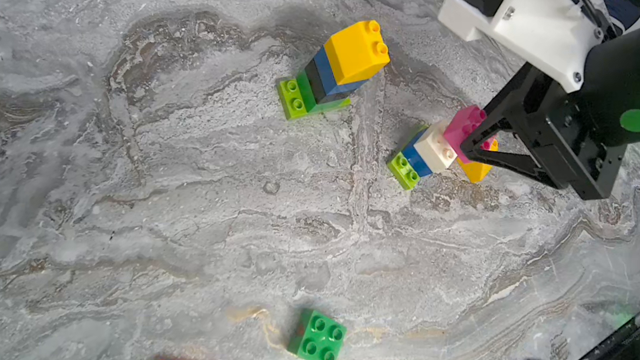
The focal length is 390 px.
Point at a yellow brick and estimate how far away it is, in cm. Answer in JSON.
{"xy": [354, 46], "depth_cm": 28.0}
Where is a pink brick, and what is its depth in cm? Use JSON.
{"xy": [468, 117], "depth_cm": 33.2}
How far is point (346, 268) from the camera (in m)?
0.333
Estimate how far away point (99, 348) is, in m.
0.247
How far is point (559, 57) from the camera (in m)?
0.231
